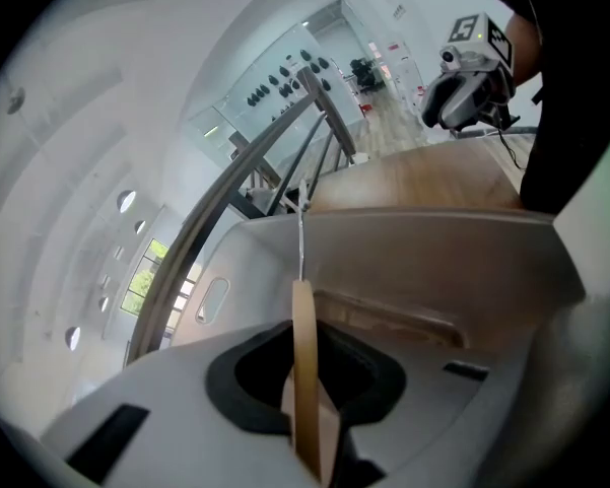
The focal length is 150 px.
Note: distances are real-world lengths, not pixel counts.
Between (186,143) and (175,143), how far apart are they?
0.318m

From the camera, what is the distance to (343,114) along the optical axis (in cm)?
264.5

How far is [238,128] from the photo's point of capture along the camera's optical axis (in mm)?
3111

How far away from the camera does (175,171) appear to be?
9.597 feet

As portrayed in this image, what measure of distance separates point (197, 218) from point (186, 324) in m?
0.302

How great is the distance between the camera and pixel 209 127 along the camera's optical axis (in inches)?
101.85

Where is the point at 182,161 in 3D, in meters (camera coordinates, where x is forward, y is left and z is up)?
(2.632, 2.783, 1.899)

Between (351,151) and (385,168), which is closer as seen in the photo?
(385,168)

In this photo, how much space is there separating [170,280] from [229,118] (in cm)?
436.6

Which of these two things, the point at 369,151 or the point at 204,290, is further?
the point at 369,151

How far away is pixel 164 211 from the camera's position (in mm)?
4788

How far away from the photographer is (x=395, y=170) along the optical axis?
15.72 inches

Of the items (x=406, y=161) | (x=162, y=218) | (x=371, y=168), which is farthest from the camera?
(x=162, y=218)

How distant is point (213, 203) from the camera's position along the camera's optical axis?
414 mm

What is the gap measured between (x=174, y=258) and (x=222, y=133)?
4.064 m

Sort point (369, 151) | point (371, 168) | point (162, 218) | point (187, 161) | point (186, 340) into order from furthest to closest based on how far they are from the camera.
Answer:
point (162, 218)
point (187, 161)
point (369, 151)
point (371, 168)
point (186, 340)

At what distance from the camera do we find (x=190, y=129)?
6.970 feet

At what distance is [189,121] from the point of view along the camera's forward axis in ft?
6.848

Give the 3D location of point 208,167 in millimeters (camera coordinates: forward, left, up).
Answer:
(2763, 2082, 1671)

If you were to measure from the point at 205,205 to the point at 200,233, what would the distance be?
0.088 m

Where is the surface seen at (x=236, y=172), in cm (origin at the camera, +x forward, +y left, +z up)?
(47.9, 23.7, 25.1)

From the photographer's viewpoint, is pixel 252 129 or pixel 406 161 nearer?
pixel 406 161

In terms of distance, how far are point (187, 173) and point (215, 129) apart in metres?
1.281
